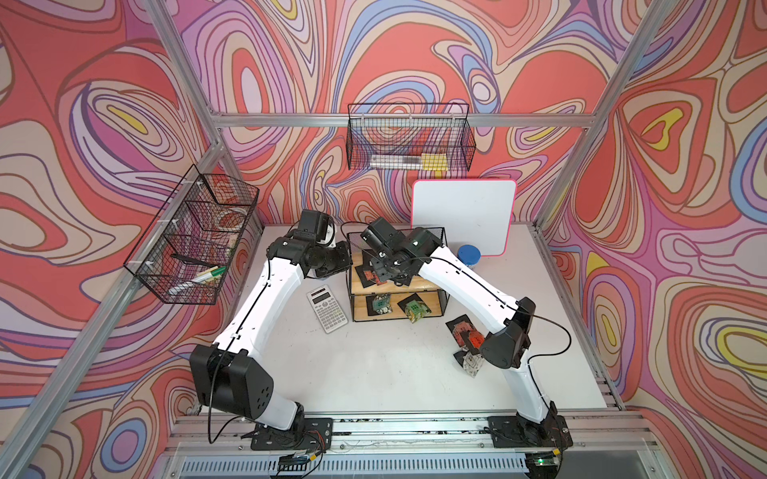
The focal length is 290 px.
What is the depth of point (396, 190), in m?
1.145
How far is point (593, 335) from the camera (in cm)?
96.2
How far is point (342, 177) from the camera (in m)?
1.096
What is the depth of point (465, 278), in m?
0.532
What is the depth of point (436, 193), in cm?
95.3
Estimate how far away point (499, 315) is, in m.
0.507
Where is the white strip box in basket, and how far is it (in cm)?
(378, 163), 83.6 cm
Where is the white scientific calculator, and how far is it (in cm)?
(325, 306), 97.1 cm
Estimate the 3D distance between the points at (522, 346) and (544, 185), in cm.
80.1
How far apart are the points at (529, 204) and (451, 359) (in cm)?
72.6
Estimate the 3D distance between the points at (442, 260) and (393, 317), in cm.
46.9
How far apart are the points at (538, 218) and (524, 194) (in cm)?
15.1
